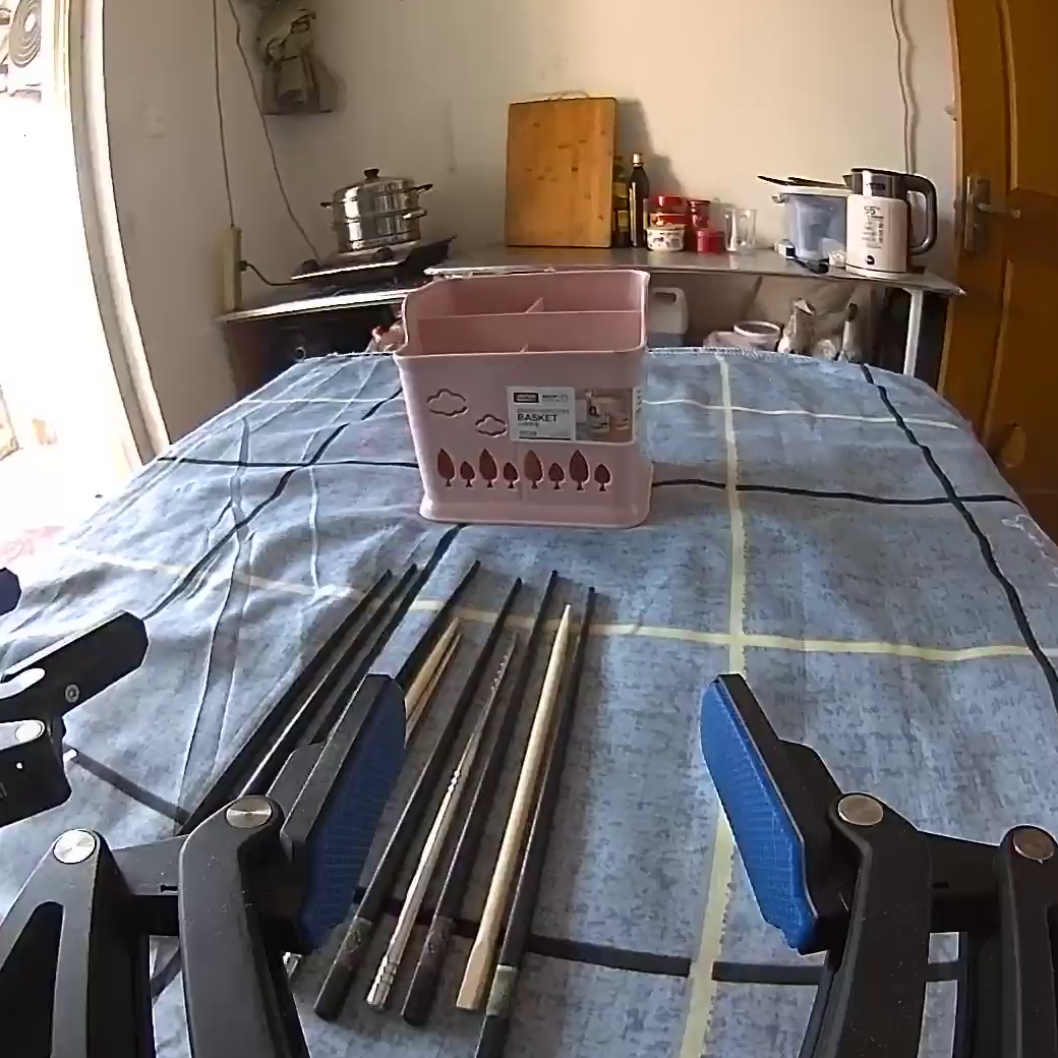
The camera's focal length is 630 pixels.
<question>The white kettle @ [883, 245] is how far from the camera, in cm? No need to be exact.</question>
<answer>107 centimeters</answer>
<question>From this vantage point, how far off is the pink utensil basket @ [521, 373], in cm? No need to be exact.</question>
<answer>34 centimeters</answer>
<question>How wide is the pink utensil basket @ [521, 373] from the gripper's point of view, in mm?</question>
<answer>140 millimeters</answer>
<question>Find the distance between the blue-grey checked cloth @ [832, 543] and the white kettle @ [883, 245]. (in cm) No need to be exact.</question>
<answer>109 centimeters</answer>
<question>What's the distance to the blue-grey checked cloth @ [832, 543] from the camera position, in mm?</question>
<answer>332 millimeters</answer>
